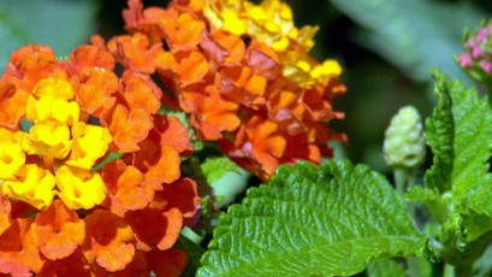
### If I'm looking through this camera, how far away is the green leaf at 309,227? Give it in cm.
23.4 cm

### depth of the yellow lantana floret at 6,153
Give it in cm.
22.2 cm

### Calculate the distance from the green leaf at 309,227 to the yellow lantana floret at 6,153. Give it in cm.
4.5 cm

